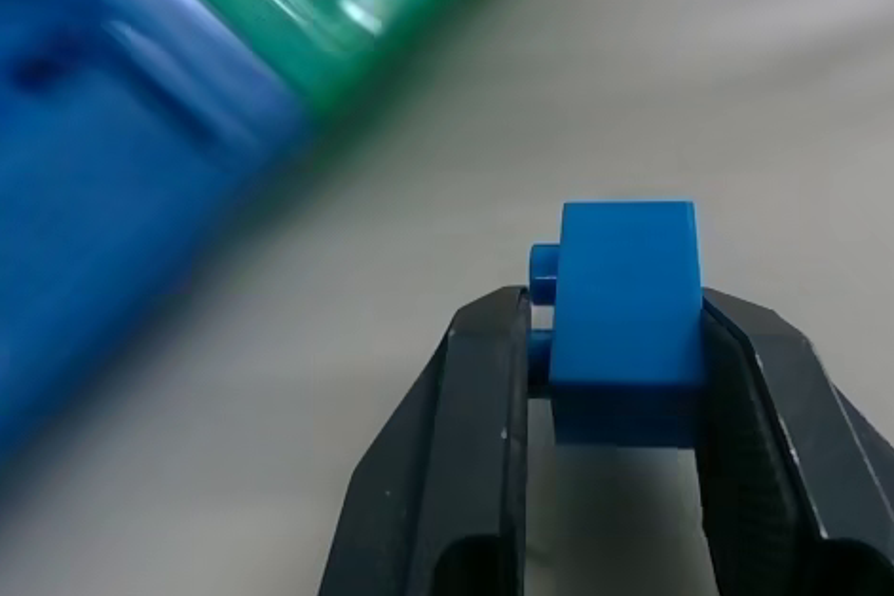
Question: From this view, does the blue block located at (621, 274) appear narrower than 4 cm? Write 1 for yes and 0 for no.
Answer: 1

Question: The camera is staying still. Which way should the blue block located at (621, 274) move so it's centred from side to side in the photo?
Answer: left

